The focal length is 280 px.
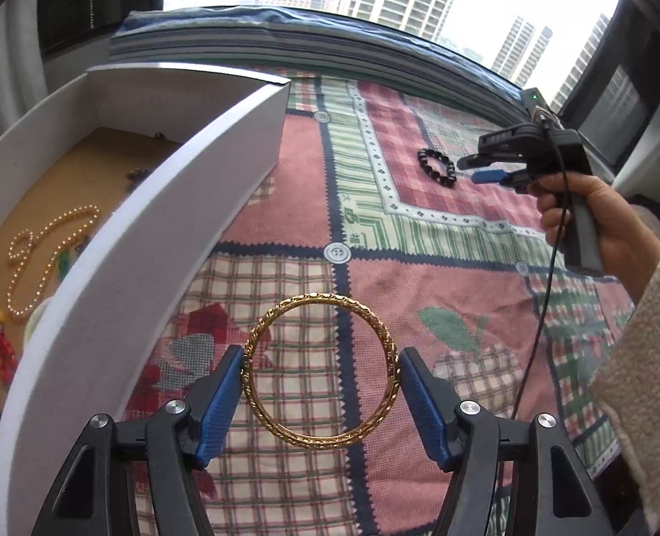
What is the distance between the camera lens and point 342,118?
378 millimetres

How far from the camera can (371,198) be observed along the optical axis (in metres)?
0.294

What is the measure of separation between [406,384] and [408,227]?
0.686 ft

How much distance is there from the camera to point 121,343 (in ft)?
0.403

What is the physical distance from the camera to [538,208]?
0.755ft

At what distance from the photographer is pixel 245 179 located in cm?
23.0

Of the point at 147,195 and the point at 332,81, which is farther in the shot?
the point at 332,81

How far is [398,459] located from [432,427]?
0.129 m

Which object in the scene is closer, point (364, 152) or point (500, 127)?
point (364, 152)

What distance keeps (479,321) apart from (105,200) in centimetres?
39.3

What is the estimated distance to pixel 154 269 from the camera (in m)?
0.140

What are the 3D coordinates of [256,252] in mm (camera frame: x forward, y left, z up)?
(226, 60, 13)

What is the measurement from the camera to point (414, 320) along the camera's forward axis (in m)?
0.226

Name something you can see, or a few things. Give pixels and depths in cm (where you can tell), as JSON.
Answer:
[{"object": "gold bangle", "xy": [322, 371]}, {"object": "quilt", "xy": [415, 296], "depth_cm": 24.1}, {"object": "pearl necklace", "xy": [46, 255]}, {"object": "white box", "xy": [178, 232], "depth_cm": 15.4}]

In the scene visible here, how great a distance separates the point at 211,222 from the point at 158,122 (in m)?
0.193

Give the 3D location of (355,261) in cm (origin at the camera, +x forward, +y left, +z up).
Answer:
(24.4, -2.2, 0.6)

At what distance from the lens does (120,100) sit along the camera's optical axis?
0.777 ft

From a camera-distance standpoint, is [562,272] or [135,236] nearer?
[135,236]
